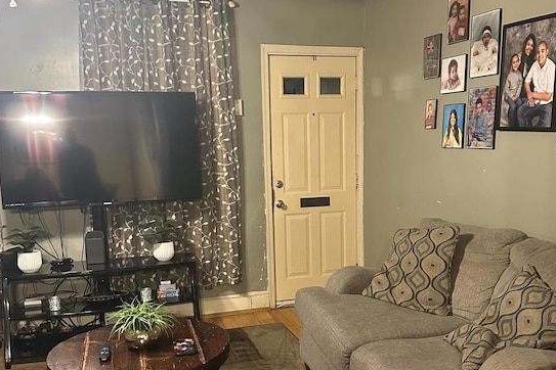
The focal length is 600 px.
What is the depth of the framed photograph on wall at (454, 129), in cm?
389.1
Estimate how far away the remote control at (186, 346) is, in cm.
271.7
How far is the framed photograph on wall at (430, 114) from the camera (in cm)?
417.2
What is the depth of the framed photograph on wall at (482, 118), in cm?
361.1
